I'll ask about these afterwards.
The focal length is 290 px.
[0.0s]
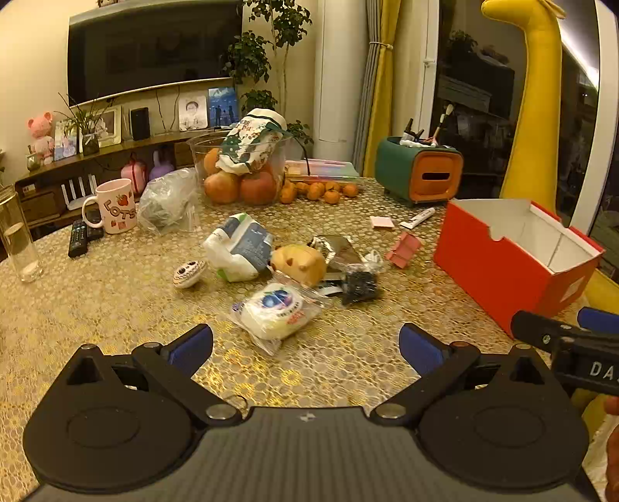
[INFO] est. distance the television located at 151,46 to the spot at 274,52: 0.81 m
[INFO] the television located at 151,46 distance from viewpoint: 1.25 m
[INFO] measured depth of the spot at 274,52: 1.51 m
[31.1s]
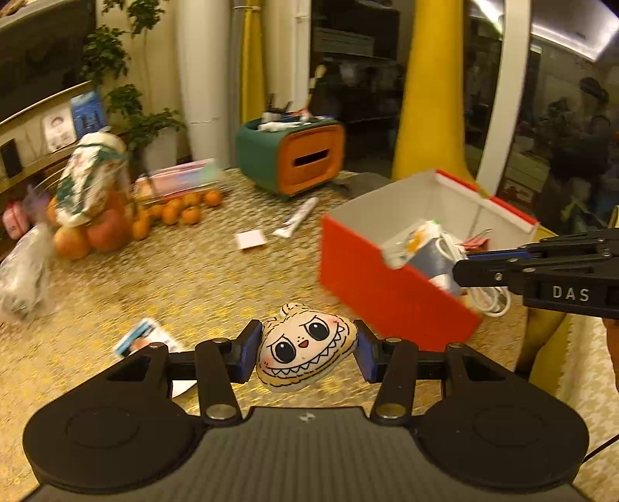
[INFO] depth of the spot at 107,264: 0.42 m
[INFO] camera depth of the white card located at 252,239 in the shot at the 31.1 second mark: 0.45 m
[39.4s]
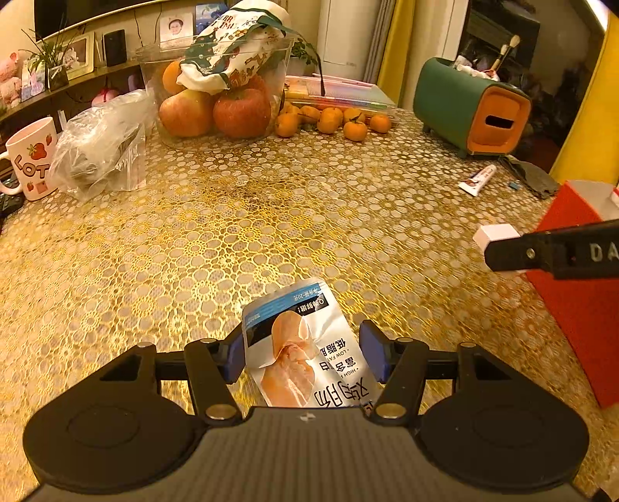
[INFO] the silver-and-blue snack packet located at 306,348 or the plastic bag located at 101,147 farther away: the plastic bag
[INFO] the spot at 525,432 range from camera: 0.04 m
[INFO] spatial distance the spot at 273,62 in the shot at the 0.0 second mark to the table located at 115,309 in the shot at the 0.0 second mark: 1.80 m
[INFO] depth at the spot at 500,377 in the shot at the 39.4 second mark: 0.07 m
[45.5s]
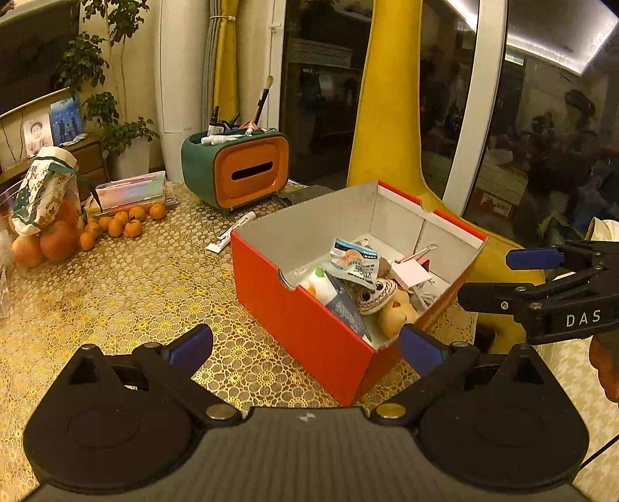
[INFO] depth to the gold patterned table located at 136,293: 0.37 m
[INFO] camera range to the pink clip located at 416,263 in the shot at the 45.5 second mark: 0.37 m
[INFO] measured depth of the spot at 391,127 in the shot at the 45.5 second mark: 0.55 m
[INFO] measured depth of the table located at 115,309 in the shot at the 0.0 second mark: 0.33 m
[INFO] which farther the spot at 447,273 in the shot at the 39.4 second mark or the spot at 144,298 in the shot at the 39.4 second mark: the spot at 447,273 in the shot at the 39.4 second mark
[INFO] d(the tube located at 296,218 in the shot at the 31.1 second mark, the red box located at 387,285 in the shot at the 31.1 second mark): 0.25 m
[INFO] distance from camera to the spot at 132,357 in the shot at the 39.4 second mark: 0.08 m
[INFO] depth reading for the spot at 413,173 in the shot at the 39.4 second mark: 0.35 m
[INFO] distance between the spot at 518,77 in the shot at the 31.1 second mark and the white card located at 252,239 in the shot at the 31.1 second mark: 1.03 m
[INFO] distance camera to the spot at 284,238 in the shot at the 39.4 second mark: 0.25 m
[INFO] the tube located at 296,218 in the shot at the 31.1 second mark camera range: 0.50 m
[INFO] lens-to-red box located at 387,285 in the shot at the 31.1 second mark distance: 0.29 m
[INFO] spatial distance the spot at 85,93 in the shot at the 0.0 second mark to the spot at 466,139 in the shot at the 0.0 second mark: 2.84 m
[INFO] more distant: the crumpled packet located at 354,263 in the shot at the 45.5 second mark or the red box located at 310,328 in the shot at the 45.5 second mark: the crumpled packet
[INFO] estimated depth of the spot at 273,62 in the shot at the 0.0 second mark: 1.55 m
